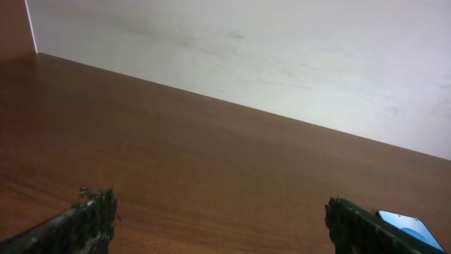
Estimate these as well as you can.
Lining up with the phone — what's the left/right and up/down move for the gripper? 29.3 centimeters to the right; 22.5 centimeters down
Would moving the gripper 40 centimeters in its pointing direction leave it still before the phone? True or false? False
